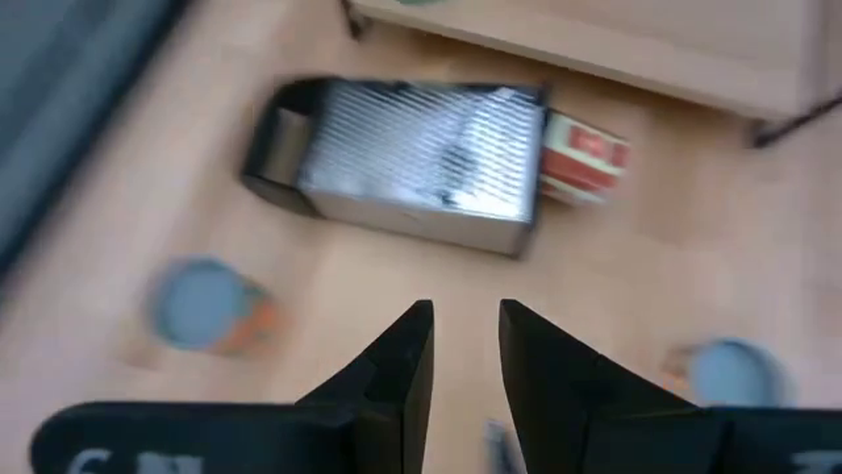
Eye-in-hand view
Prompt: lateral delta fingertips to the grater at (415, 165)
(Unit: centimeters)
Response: 1.8 cm left

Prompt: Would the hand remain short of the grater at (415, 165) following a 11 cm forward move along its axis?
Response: yes

